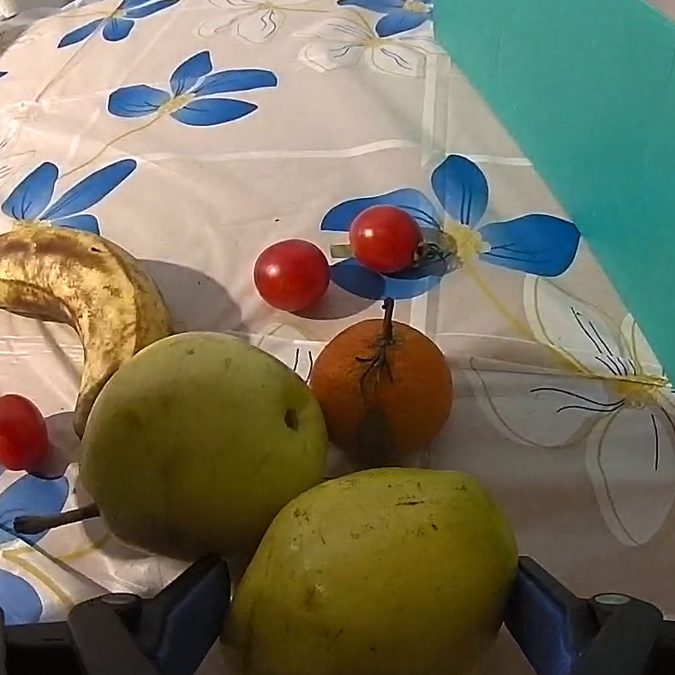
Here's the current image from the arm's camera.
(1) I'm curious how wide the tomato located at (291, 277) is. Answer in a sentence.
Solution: It's about 1.1 in across.
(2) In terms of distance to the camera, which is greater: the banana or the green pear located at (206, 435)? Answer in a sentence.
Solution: The banana, it's more distant.
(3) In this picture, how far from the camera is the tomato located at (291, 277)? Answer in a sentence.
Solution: It's roughly 8.8 in from the lens.
